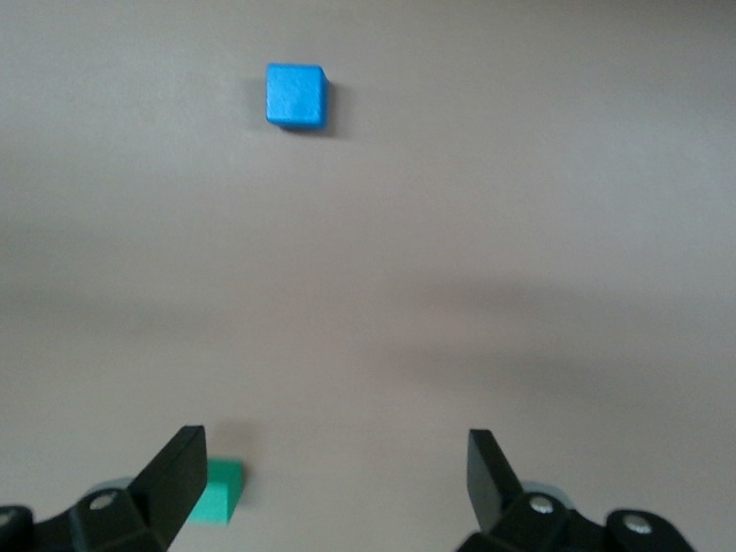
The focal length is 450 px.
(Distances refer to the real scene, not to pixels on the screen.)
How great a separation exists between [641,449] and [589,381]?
4.33 inches

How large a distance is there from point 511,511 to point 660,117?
1.533 feet

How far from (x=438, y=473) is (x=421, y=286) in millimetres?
227

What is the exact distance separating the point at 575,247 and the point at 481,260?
0.10 metres

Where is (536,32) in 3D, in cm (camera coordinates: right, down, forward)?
(15.7, -23.3, 41.9)

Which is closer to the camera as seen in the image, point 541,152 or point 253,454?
point 541,152

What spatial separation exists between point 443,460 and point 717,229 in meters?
0.39

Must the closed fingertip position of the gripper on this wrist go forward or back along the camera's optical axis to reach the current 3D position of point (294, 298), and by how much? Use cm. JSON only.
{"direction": "forward", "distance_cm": 31.5}

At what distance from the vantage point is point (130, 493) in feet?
0.37

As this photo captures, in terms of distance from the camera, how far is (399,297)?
477mm

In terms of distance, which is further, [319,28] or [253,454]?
[253,454]

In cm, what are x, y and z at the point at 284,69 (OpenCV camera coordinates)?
(-7.6, -18.3, 38.8)

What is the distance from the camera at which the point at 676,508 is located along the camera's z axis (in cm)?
52.8

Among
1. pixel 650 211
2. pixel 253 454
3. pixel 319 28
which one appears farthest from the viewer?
pixel 253 454

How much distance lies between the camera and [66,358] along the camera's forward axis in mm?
499

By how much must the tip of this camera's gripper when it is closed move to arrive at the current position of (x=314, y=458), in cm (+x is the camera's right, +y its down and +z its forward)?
(-5.5, 15.2, 35.7)

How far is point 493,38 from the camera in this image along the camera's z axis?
0.42 meters

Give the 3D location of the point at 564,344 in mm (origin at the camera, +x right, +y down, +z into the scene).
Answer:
(212, 73, 486)

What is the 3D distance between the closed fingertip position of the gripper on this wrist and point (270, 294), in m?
0.33

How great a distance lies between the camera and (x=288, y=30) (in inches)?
16.66

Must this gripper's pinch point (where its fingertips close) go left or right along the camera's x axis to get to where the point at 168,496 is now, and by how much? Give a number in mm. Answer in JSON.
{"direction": "left", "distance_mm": 45}

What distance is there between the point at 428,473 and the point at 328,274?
264 mm

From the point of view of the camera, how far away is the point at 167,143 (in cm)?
44.7

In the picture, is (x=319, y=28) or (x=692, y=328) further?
(x=692, y=328)

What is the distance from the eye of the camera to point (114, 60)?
0.43m

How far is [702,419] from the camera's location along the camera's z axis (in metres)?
0.50

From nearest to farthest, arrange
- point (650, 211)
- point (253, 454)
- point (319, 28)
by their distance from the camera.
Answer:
point (319, 28), point (650, 211), point (253, 454)
